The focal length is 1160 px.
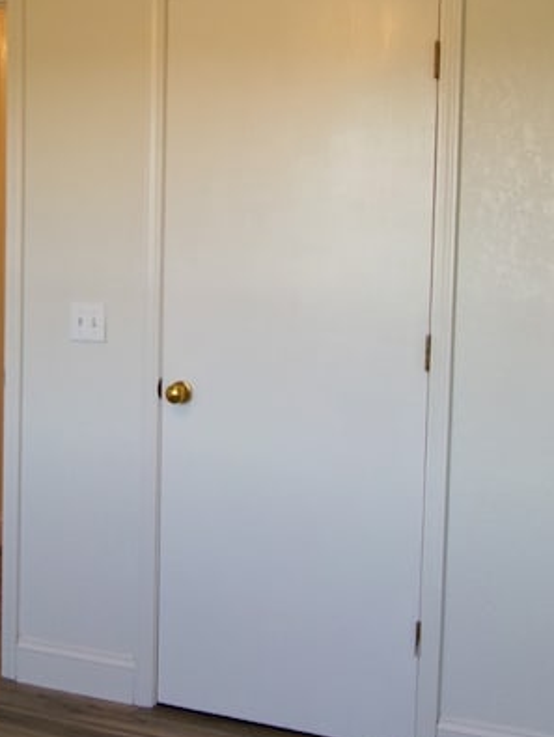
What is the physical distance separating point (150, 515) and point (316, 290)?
84 centimetres

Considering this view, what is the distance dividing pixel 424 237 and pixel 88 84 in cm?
110

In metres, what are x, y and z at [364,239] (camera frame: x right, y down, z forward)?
(0.23, -0.35, 3.17)

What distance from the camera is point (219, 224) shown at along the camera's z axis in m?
3.29

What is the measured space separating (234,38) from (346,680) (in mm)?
1824

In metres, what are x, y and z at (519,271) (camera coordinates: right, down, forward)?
(0.62, -0.25, 3.04)

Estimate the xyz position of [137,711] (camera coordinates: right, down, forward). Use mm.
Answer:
(-420, 1021, 3495)

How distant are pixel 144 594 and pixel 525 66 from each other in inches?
72.3

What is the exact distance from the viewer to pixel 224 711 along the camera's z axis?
11.4 ft

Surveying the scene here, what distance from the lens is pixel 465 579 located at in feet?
10.4

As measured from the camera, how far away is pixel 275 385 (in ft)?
10.8

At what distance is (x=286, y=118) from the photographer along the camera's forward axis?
10.5 feet

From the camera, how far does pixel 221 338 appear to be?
10.9 ft

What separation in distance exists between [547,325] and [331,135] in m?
0.76

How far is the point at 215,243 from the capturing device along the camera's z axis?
10.8 feet

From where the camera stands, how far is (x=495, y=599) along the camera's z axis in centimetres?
316

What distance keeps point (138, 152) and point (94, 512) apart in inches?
43.1

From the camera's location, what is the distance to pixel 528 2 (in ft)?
9.74

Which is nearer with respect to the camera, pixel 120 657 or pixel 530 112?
pixel 530 112
